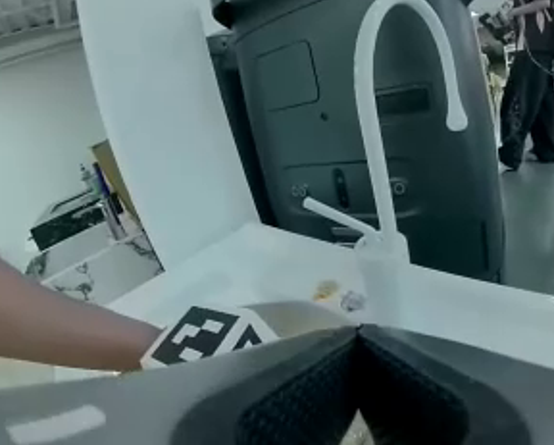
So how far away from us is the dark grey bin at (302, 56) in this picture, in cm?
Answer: The camera is 50cm from the dark grey bin at (302, 56).
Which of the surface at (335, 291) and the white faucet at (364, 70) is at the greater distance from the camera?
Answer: The surface at (335, 291) is further away.
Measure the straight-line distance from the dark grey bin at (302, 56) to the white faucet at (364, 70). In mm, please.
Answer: About 356mm apart.
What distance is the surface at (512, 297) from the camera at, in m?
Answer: 0.24m from the camera.
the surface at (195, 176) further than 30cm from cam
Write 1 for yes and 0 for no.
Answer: 1
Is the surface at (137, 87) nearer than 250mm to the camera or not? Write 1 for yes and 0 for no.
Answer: 0
